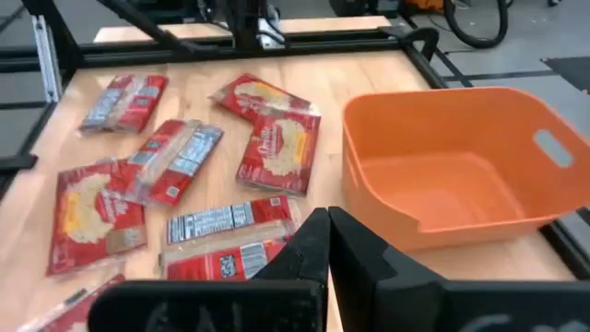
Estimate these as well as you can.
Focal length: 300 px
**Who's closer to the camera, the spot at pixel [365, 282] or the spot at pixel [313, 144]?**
The closer one is the spot at pixel [365, 282].

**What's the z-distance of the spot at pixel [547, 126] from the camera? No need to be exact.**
Its depth is about 38 cm.

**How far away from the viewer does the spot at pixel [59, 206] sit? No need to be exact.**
Looks like 39 cm.

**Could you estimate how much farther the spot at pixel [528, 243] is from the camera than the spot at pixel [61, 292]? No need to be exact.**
6 cm.

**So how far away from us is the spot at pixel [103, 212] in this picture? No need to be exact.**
Depth: 38 cm.

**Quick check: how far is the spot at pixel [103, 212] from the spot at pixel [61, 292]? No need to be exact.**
Somewhere around 10 cm.

